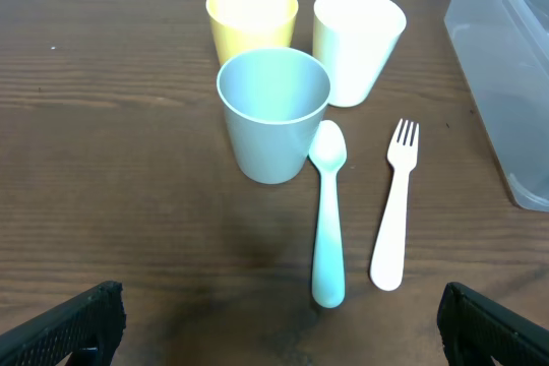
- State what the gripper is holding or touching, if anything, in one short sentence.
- The gripper isn't holding or touching anything.
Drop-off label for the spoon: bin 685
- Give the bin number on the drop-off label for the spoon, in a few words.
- bin 685
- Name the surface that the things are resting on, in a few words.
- a dark brown wood-grain surface
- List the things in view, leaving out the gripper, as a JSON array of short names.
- ["yellow cup", "white cup", "pale blue cup", "pale blue spoon", "white fork", "clear plastic container"]
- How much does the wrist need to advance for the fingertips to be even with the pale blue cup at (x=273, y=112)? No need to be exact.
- 8 inches
